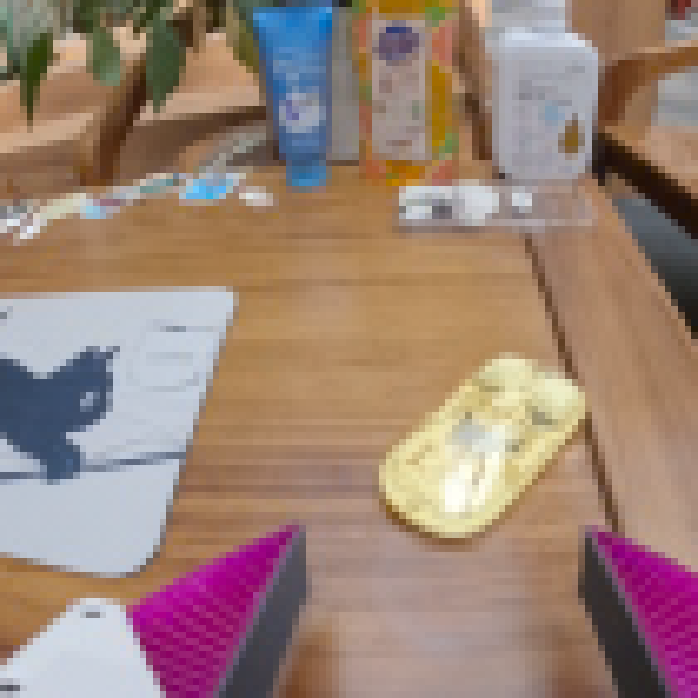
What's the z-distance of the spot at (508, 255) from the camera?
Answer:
383 millimeters.
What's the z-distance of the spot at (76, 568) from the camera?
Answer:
225 millimeters.
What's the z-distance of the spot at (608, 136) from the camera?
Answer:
1004 millimeters.
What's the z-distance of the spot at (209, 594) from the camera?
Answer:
125 millimeters.
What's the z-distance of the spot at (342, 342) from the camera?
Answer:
329 millimeters.
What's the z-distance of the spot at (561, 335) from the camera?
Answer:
317 millimeters.
